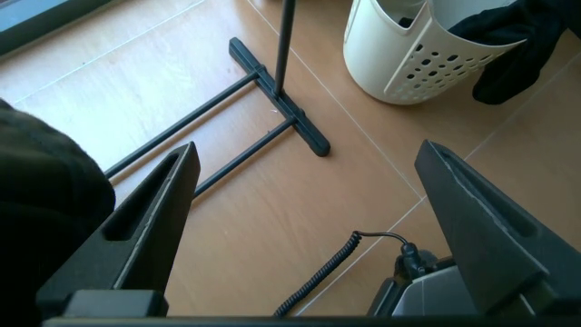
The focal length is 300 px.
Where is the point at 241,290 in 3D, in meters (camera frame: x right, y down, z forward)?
(-0.112, 0.305, 0.708)

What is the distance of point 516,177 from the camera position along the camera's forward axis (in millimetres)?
789

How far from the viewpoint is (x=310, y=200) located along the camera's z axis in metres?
0.771

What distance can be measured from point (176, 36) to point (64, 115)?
39.2 cm

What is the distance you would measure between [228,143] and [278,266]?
1.146 feet

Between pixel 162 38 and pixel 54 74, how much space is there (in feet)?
1.062

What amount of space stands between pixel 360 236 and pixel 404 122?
371mm

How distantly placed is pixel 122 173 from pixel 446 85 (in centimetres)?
83.2

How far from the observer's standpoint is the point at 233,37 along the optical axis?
0.881m

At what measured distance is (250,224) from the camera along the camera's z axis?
750mm

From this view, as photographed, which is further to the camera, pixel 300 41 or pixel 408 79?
pixel 300 41

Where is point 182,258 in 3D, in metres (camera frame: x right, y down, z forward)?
(-0.258, 0.234, 0.725)

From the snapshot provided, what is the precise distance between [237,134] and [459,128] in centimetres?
62.8

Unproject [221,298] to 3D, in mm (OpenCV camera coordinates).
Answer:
(-159, 323, 703)

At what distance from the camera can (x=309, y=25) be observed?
92.4cm

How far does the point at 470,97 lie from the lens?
862 millimetres

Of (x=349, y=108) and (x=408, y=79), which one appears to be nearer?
(x=408, y=79)

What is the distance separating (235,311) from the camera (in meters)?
0.687

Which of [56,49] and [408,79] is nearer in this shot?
[408,79]

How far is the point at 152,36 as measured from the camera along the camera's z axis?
2.931 ft

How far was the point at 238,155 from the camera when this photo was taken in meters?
0.786
